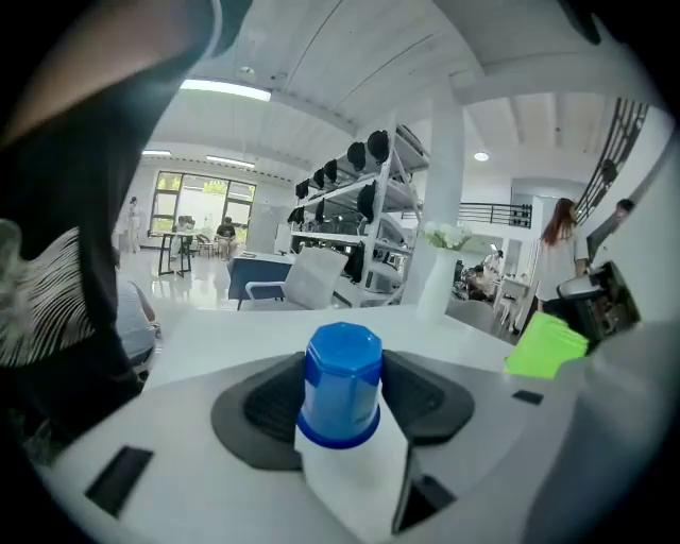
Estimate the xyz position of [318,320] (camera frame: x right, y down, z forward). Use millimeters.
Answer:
(-51, 108, 360)

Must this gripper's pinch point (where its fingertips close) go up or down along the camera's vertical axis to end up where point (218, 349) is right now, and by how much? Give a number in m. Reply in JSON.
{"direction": "down", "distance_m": 0.060}

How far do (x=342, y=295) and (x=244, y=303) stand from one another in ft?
3.482

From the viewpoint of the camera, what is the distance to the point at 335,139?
2468 mm

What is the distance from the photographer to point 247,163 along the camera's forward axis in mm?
3034

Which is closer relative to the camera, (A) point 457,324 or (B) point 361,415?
(B) point 361,415

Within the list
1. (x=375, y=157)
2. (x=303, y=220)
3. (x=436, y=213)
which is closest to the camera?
(x=375, y=157)

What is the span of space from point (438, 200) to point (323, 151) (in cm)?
304.6

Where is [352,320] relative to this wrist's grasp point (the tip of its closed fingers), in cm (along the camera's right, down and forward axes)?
(2.2, 6.4, 28.2)

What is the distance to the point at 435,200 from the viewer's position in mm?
1056

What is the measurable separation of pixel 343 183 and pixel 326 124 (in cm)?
119.7

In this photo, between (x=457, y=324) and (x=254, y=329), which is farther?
(x=457, y=324)

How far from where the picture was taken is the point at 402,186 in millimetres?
1079

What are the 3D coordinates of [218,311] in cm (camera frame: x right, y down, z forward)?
(-25.8, 8.1, 28.7)

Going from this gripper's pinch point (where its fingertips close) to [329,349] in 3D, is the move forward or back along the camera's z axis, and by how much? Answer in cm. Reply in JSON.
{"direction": "back", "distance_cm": 2.1}

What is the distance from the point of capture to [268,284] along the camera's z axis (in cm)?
110.5

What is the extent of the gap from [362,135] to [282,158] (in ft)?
7.284

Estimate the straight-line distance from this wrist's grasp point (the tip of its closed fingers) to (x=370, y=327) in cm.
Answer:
27.7

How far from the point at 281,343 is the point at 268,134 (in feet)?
12.450

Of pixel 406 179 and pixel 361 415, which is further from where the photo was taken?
pixel 406 179

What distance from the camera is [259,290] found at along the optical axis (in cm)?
132.6

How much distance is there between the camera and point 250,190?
363.2cm

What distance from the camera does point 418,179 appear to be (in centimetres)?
359.3

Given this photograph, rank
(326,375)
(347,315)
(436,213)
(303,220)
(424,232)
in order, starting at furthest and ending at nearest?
(303,220) → (436,213) → (424,232) → (347,315) → (326,375)

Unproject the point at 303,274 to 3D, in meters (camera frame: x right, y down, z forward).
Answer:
(-0.263, 0.008, 1.122)

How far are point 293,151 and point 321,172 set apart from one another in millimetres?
2374

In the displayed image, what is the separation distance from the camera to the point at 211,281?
2.358 meters
